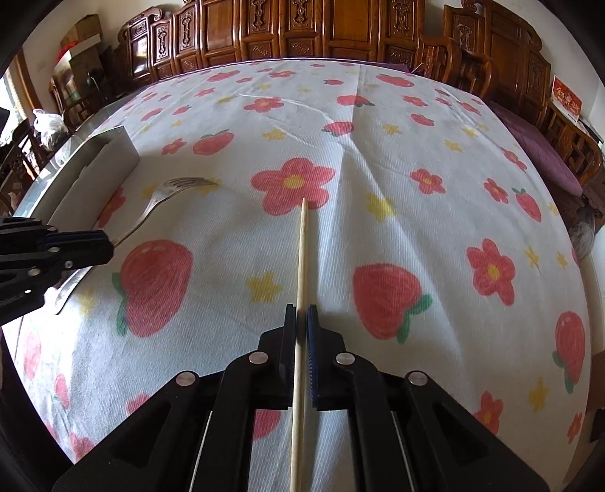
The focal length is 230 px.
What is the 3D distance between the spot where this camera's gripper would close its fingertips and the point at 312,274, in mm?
29

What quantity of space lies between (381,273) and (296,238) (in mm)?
60

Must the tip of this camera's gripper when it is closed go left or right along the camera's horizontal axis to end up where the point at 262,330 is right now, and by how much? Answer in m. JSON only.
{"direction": "left", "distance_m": 0.023}

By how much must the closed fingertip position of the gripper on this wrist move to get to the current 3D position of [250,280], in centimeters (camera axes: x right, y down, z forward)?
(-3.3, -2.1, 1.3)

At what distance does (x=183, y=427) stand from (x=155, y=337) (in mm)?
99

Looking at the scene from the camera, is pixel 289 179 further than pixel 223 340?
Yes

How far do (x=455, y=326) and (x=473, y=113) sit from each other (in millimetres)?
422

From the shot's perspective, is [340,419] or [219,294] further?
[219,294]

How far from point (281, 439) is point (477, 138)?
400 mm

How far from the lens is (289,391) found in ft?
0.226

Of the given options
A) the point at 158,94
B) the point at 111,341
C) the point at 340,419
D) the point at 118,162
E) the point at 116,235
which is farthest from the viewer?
the point at 158,94

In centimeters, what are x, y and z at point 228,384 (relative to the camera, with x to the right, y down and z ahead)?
(-2.3, 4.2, 6.4)

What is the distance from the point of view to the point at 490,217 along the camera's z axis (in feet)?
0.526

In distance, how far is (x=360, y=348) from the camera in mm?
118

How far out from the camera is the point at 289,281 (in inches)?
5.55

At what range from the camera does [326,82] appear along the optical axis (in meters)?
0.317

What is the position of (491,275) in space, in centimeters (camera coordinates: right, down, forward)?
(14.4, 1.5, 13.3)

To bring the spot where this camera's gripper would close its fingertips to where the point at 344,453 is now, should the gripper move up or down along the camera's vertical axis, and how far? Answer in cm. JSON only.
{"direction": "down", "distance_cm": 6.7}

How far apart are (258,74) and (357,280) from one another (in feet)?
1.538

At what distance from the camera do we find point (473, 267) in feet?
0.452

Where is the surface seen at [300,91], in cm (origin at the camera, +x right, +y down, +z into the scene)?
(-0.2, -25.3, 29.6)

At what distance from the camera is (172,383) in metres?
0.062

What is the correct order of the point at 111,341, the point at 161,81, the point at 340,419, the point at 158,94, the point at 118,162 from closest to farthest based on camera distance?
the point at 340,419, the point at 111,341, the point at 118,162, the point at 158,94, the point at 161,81

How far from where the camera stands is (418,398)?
56mm

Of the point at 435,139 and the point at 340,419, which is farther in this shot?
the point at 435,139

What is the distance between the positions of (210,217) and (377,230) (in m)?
0.125

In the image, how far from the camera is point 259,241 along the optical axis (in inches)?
6.17
